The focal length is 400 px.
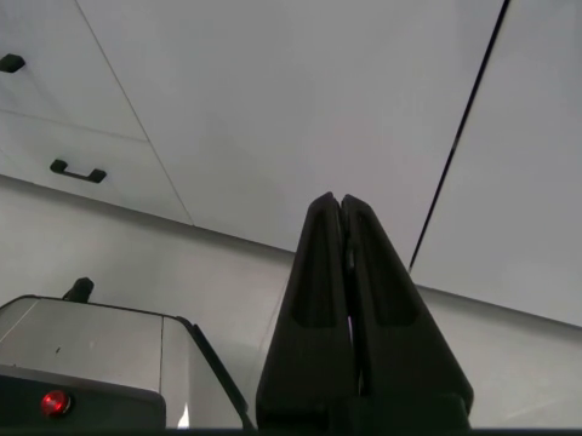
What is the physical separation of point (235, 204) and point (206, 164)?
77 millimetres

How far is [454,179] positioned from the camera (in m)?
0.379

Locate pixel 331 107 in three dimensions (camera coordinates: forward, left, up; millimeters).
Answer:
(364, -38, 103)

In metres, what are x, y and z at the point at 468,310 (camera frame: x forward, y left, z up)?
(0.639, -0.294, -0.154)

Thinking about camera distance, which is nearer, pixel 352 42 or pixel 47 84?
pixel 352 42

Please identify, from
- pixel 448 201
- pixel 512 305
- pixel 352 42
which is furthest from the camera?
pixel 512 305

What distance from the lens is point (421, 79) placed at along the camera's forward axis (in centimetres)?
30.7

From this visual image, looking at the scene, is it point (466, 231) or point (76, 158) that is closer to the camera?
point (466, 231)

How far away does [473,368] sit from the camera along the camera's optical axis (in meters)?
0.595

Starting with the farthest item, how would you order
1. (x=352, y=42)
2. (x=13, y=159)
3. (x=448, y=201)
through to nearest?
(x=13, y=159) > (x=448, y=201) > (x=352, y=42)

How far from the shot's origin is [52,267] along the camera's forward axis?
0.782 meters

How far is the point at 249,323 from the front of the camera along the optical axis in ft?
2.209

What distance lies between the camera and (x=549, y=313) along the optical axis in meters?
0.512

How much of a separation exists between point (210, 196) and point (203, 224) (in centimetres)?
9.4

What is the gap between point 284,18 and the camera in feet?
1.021

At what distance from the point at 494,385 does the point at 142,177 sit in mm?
615

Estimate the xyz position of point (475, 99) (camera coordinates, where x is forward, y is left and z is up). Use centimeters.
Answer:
(30.4, -14.6, 9.4)

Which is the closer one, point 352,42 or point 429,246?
point 352,42

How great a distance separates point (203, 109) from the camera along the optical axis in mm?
432

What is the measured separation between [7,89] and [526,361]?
0.842 m

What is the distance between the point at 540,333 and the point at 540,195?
1.197ft

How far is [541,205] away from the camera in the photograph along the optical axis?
0.365 meters

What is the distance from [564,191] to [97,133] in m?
0.560
